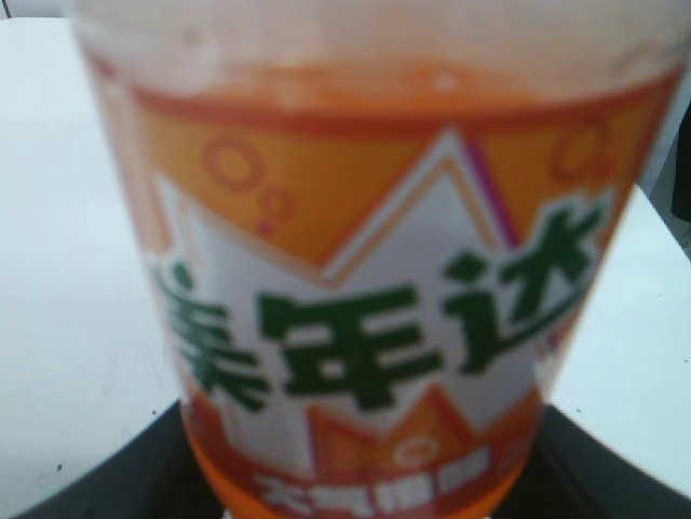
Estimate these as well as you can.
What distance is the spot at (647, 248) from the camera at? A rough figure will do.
Approximately 26 cm.
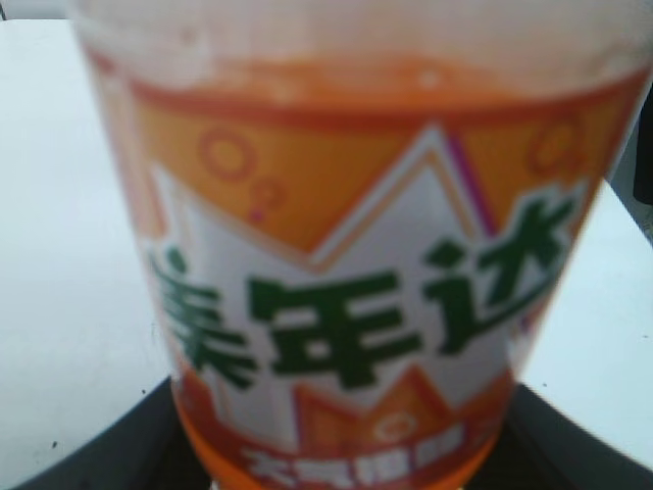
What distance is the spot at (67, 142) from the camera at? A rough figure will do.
Approximately 31 cm.
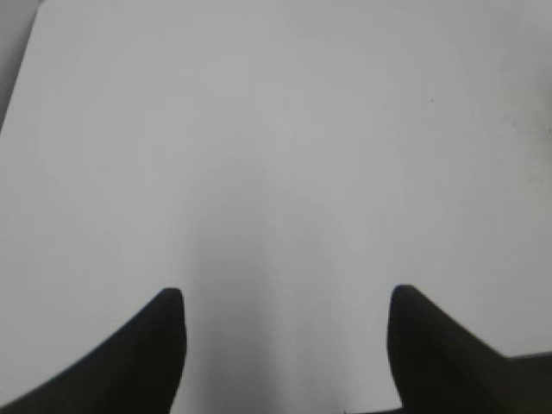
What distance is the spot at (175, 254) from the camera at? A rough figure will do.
Approximately 31 cm.
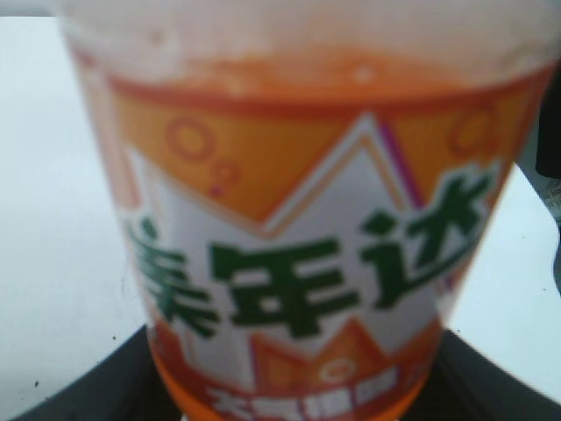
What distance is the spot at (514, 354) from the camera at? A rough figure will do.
Approximately 18 cm.
